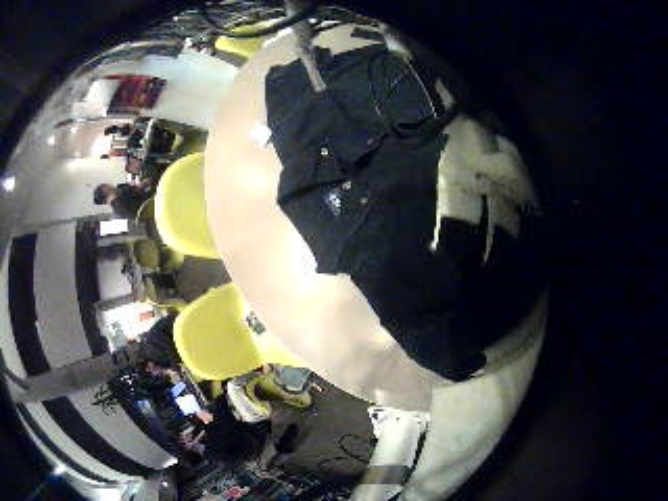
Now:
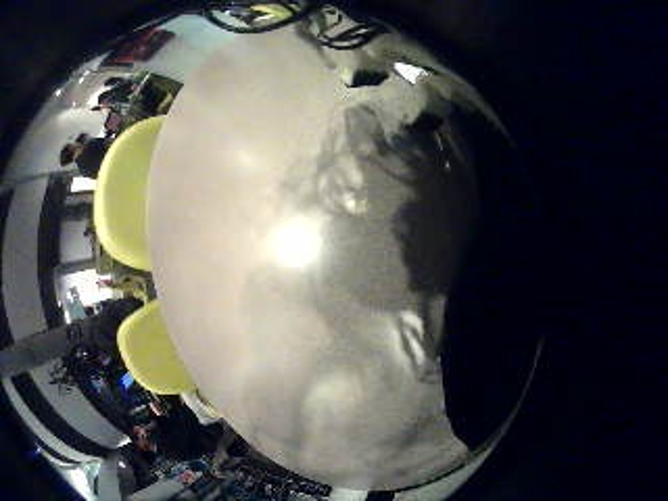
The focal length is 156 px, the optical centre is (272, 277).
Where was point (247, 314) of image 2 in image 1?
[272, 220]
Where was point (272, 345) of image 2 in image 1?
[284, 228]
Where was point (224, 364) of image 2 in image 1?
[265, 260]
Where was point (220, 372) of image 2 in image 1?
[263, 270]
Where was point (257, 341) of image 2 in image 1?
[278, 230]
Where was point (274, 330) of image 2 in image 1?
[284, 220]
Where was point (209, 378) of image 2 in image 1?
[257, 284]
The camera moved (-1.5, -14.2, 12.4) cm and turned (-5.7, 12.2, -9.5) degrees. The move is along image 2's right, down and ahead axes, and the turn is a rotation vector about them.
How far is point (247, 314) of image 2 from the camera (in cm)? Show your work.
In image 1: (272, 220)
Lens distortion: small
Corrected for the turn = (272, 220) rotated by (5.7, -12.2, 9.5) degrees = (249, 199)
Disparity in y = 199 - 314 = -115 px
Pixels from centre = 199 - 277 = -78 px
Depth = (focal length × move down - pixels from centre × move ahead) / disparity = (156 × (-14.2) - (-78) × 12.4) / (-115) = (-2215.2 - (-967.2)) / (-115) = -1248 / (-115) = 10.9 cm
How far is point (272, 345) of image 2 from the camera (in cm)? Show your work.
In image 1: (284, 228)
Lens distortion: small
Corrected for the turn = (284, 228) rotated by (5.7, -12.2, 9.5) degrees = (260, 210)
Disparity in y = 210 - 345 = -135 px
Pixels from centre = 210 - 277 = -67 px
Depth = (focal length × move down - pixels from centre × move ahead) / disparity = (156 × (-14.2) - (-67) × 12.4) / (-135) = (-2215.2 - (-830.8)) / (-135) = -1384.4 / (-135) = 10.3 cm
